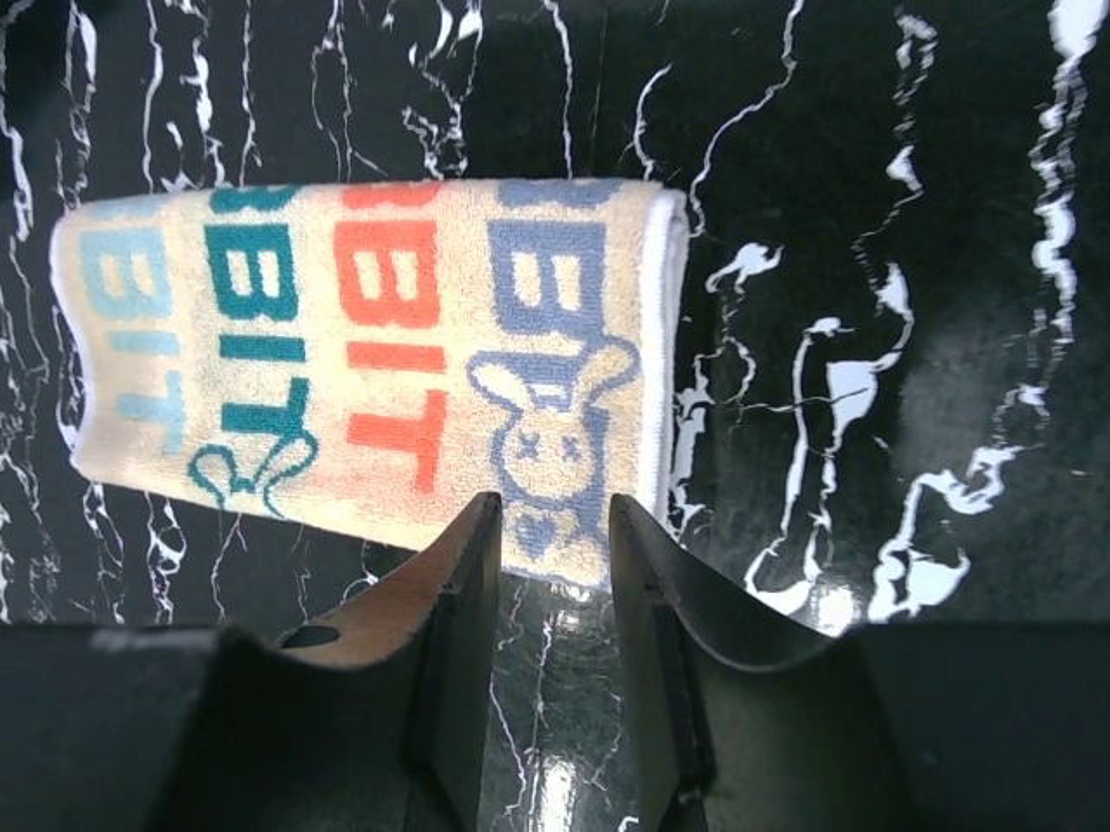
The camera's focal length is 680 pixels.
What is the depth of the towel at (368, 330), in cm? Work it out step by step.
True size ≈ 12.2 cm
Endpoints: (368, 184), (368, 538)
Size in pixels = 538 - 184 = 354 px
Distance from the camera = focal length × true size / size in pixels = 680 × 12.2 / 354 = 23.4 cm
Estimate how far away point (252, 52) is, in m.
0.27
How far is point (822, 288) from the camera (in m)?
0.20
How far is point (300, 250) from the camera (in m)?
0.24
